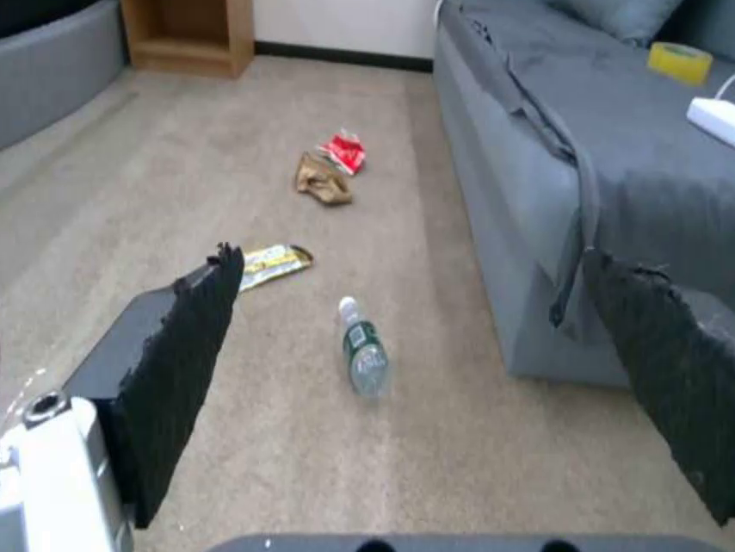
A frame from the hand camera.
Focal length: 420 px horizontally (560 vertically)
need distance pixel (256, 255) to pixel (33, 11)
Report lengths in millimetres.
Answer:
roughly 955 millimetres
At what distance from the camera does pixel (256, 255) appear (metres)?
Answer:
The depth is 0.876 metres.
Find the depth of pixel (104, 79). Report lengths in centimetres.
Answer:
That's 147.4 centimetres.
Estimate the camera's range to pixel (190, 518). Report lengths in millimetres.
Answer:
About 537 millimetres.
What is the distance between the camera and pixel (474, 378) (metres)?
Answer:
0.724 metres from the camera.
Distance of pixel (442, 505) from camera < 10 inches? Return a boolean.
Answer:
false
